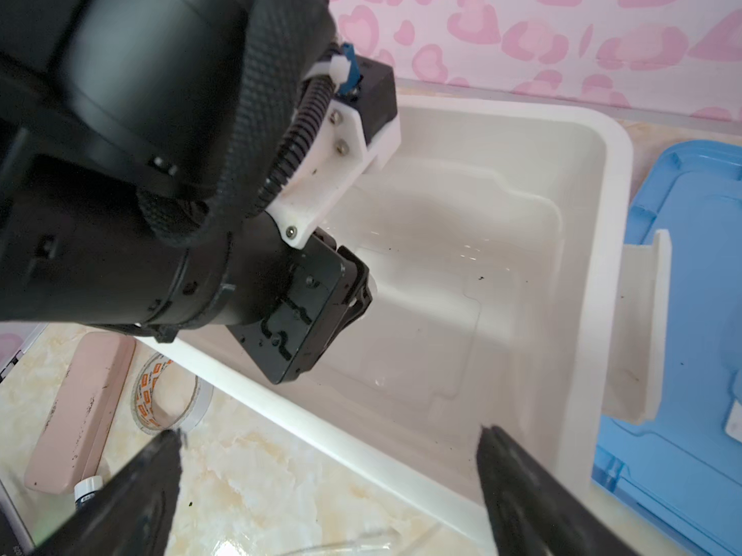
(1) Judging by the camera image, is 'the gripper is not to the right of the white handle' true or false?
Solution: true
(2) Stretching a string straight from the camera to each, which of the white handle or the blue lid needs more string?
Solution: the blue lid
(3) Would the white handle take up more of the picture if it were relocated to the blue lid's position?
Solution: no
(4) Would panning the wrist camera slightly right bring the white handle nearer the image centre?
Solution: yes
